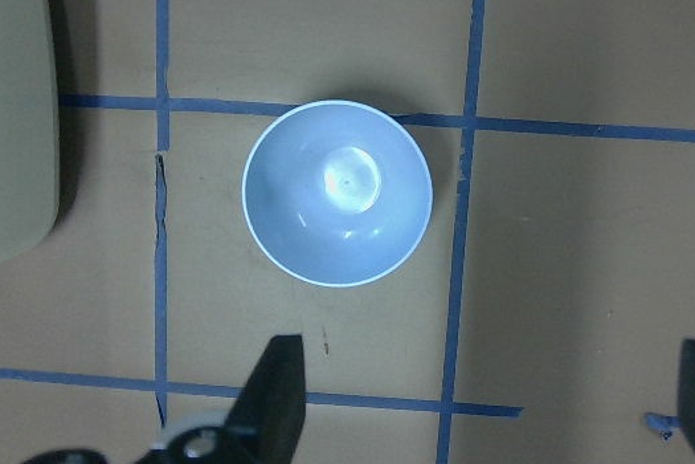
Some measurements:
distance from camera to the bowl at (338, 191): 48.3 cm.
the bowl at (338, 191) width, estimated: 13.5 cm.
